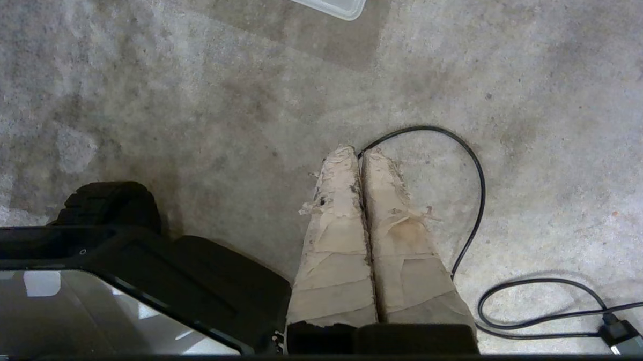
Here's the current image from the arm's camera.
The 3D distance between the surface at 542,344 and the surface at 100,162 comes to 76.8 centimetres.
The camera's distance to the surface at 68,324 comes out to 29.0 centimetres.
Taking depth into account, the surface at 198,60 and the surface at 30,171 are 31.8 centimetres apart.
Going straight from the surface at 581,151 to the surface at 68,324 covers 60.3 centimetres.
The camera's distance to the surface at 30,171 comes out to 52.2 centimetres.
